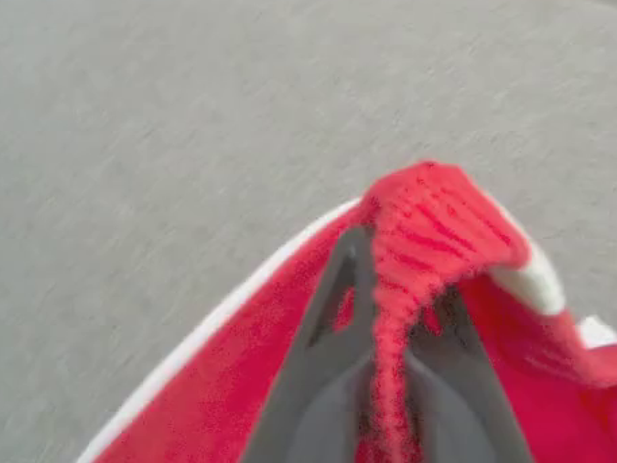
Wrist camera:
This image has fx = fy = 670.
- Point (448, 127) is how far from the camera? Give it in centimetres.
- 27.2 cm.
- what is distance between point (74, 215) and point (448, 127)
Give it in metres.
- 0.164 m.
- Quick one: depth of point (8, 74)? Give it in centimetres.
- 36.4 cm.
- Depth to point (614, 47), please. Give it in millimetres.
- 280 mm.
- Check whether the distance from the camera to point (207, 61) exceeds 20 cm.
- Yes.
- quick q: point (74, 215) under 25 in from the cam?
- Yes.
